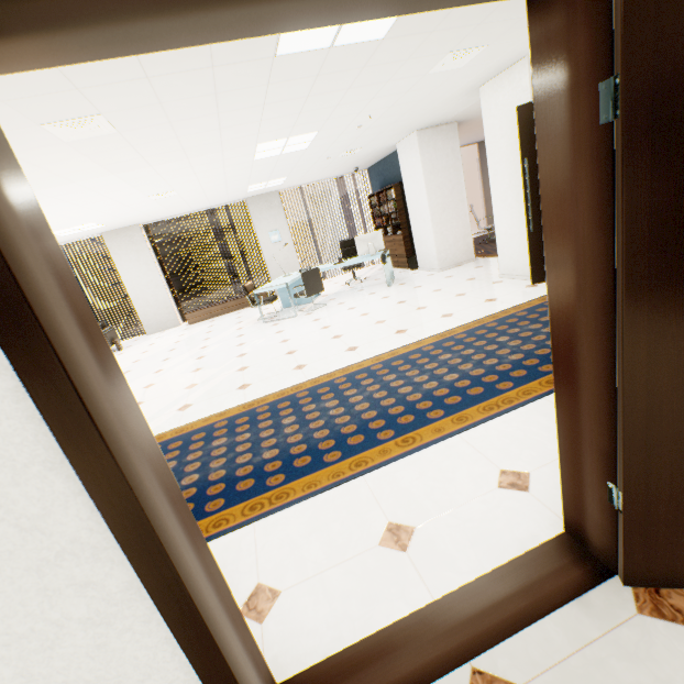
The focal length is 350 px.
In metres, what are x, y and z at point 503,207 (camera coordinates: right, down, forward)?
(2.65, -2.21, 5.79)

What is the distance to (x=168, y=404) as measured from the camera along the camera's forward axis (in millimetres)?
4611

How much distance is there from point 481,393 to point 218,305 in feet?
29.4

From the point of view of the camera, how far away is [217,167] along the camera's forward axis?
598cm

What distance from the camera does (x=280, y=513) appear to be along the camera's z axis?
225cm

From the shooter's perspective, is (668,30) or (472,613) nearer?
(668,30)

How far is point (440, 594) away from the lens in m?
1.54

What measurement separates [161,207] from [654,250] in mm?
9261

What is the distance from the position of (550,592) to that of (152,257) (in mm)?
11158

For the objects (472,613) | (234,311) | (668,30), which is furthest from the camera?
(234,311)

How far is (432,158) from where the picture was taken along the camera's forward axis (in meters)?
7.60

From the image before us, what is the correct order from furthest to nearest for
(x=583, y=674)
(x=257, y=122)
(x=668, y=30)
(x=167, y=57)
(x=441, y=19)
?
(x=257, y=122) → (x=441, y=19) → (x=167, y=57) → (x=583, y=674) → (x=668, y=30)

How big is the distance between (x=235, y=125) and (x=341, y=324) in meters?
3.22

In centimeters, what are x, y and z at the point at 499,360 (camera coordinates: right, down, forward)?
(153, 18, 341)

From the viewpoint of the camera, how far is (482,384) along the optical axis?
10.1ft

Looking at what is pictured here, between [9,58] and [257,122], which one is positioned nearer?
[9,58]

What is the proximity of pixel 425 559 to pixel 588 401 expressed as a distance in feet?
3.49

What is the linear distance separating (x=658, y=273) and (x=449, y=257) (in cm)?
767

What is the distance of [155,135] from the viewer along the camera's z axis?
3.89 metres

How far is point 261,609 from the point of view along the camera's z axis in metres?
1.68

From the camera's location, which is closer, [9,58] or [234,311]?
[9,58]

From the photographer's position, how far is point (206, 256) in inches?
2452

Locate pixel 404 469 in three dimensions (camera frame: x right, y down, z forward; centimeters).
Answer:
(41, 85, 234)
